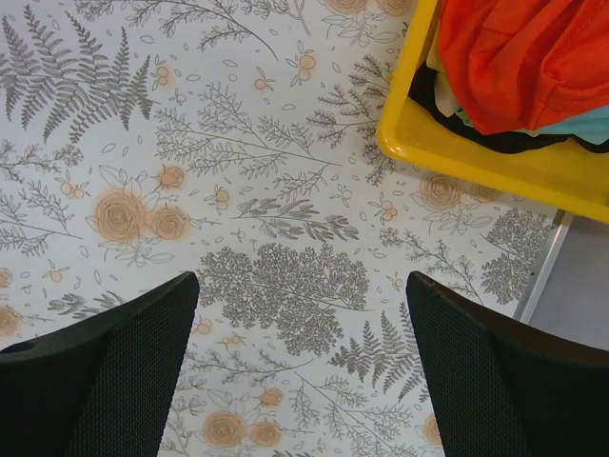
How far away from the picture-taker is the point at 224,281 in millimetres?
330

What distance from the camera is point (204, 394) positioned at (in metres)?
0.35

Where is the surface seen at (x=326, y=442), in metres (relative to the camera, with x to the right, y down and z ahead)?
(0.022, 0.206, 0.365)

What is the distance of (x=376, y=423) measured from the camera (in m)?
0.36

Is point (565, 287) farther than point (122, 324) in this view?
Yes

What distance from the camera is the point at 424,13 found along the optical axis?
0.24 m

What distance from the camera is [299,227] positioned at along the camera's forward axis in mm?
326

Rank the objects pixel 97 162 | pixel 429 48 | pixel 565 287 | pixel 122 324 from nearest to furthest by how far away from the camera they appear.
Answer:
pixel 122 324 → pixel 429 48 → pixel 97 162 → pixel 565 287

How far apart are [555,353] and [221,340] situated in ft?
1.00

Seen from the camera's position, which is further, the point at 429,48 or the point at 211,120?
the point at 211,120

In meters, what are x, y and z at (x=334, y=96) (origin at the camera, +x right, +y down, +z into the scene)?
(0.025, -0.113, 0.310)

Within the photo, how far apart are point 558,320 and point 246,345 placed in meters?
0.29

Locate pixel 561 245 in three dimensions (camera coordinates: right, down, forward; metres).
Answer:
(0.241, 0.012, 0.347)

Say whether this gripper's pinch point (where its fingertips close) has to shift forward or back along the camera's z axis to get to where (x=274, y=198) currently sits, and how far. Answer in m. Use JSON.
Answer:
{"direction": "forward", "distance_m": 0.172}

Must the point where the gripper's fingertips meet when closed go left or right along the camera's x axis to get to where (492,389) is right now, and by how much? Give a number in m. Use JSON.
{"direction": "right", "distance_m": 0.043}

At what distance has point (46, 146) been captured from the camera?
30.2 centimetres

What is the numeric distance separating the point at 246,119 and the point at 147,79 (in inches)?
3.35

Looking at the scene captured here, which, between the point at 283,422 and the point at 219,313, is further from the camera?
the point at 283,422

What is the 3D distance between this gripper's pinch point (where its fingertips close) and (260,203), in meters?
0.18

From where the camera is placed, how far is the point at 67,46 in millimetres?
290

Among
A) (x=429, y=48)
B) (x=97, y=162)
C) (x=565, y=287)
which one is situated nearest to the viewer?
(x=429, y=48)

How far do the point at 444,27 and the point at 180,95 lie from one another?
0.21 metres

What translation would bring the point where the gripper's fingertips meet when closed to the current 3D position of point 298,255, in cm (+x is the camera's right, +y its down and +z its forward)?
(-0.4, 0.1, 18.2)

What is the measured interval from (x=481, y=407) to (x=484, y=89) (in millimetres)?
213

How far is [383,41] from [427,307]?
256mm

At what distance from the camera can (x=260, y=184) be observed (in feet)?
1.04

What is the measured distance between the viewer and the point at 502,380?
0.08 metres
